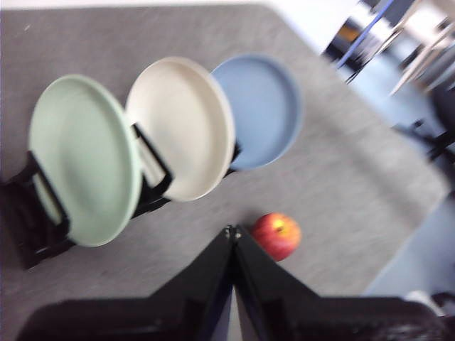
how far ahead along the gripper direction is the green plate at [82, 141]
The green plate at [82, 141]: 271 mm.
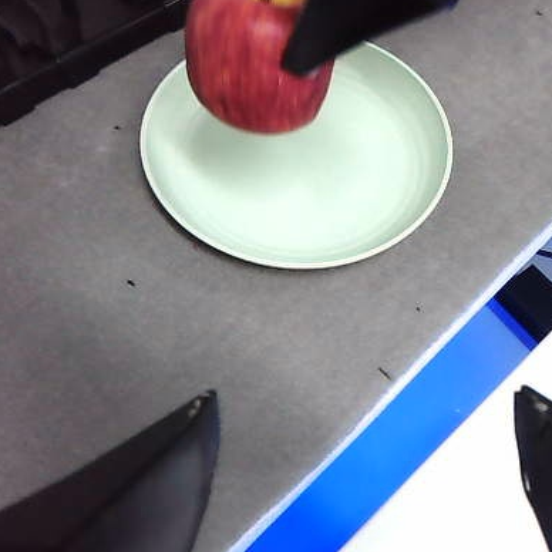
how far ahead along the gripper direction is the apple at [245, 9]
The apple at [245, 9]: 229 mm.
